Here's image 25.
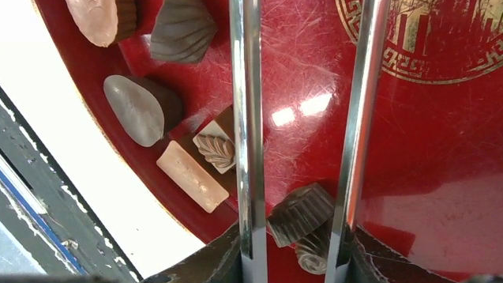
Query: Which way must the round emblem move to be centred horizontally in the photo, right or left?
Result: left
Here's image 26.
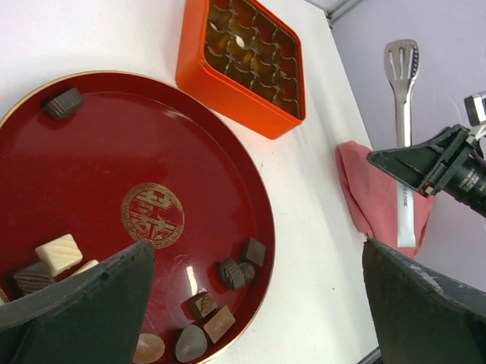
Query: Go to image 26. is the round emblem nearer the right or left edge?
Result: left
